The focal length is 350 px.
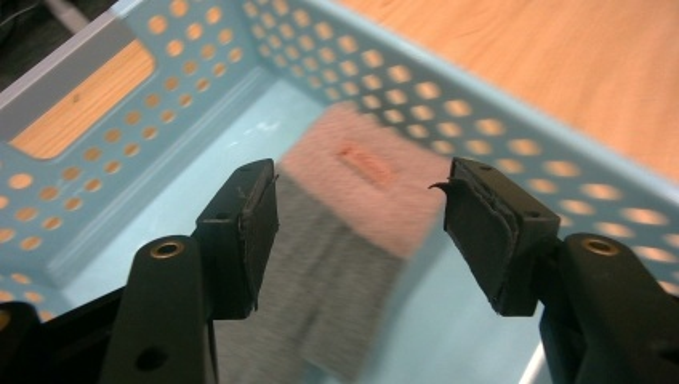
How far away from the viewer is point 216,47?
21.6 centimetres

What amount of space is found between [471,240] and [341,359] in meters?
0.100

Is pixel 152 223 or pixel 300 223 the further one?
pixel 152 223

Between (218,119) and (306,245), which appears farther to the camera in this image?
(218,119)

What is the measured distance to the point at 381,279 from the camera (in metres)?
0.168

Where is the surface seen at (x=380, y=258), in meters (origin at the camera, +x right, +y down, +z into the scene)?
(0.020, 0.032, 0.169)

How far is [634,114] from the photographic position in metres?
0.211

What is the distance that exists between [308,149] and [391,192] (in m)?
0.051

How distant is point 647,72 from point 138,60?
1.178ft

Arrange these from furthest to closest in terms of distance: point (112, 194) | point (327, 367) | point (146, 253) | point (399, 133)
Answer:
point (112, 194), point (399, 133), point (327, 367), point (146, 253)

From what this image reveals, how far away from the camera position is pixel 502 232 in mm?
81

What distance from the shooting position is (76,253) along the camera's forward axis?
21.1cm

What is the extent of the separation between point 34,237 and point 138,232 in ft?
0.168

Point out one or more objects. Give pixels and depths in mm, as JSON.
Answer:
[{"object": "grey-pink cloth", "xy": [353, 216], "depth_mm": 173}]

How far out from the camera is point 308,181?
182 millimetres

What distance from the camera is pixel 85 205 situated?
8.12 inches

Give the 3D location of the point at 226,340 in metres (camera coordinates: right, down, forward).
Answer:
(-0.055, 0.072, 0.169)

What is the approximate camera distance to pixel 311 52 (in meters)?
0.192
